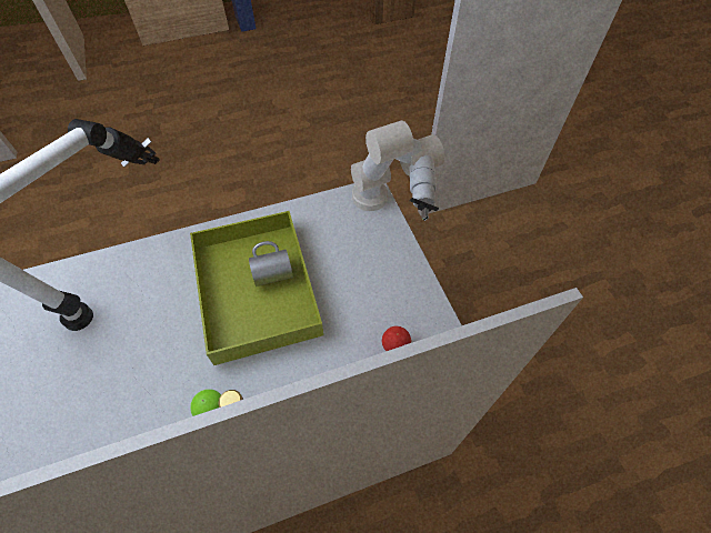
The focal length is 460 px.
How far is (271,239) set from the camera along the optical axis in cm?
144.2

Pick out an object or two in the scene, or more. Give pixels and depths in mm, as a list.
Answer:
- mug (270, 265): 1291 mm

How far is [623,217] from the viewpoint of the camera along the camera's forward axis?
246.4cm

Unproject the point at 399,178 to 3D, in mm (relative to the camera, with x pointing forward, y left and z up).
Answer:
(2617, -249, 501)

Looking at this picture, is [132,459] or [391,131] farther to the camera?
[391,131]

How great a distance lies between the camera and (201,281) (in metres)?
1.320

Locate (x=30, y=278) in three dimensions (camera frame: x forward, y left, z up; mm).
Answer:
(1076, 758, -27)

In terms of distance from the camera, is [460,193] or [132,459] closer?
[132,459]

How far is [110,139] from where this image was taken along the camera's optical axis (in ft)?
4.005

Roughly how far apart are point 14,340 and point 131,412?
41.8cm

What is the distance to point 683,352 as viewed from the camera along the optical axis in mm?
2041

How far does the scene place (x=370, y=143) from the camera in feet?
3.993

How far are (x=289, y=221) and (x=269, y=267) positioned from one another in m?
0.214

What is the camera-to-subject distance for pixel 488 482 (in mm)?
1751

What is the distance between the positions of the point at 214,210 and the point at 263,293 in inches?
51.49

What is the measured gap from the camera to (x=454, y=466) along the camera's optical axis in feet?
5.844

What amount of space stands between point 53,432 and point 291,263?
2.404 feet

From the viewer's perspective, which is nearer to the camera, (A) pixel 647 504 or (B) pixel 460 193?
(A) pixel 647 504
